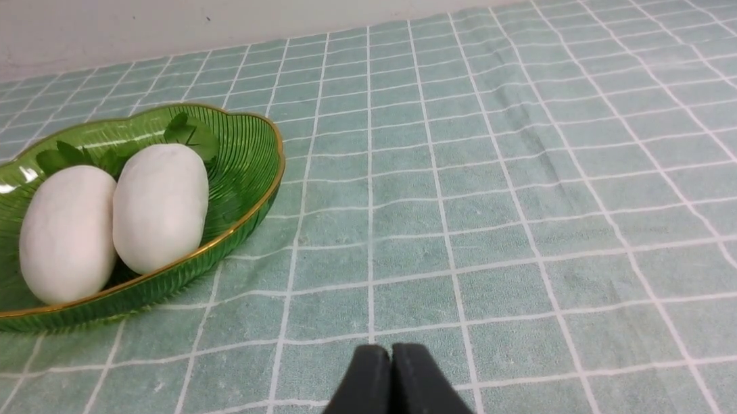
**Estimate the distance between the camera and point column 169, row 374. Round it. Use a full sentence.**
From where the picture was taken, point column 169, row 374 is about 31cm away.

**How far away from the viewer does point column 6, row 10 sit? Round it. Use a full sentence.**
The camera sees point column 6, row 10 at a depth of 74cm.

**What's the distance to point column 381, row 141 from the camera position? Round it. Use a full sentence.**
The estimated depth of point column 381, row 141 from the camera is 50cm.

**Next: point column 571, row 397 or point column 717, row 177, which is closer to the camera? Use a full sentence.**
Depth-wise, of point column 571, row 397 and point column 717, row 177, the nearer is point column 571, row 397.

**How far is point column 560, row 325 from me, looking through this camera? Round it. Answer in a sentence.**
The distance between the camera and point column 560, row 325 comes out to 30cm.

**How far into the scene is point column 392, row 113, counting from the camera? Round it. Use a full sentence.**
From the viewpoint of this photo, point column 392, row 113 is 54cm away.

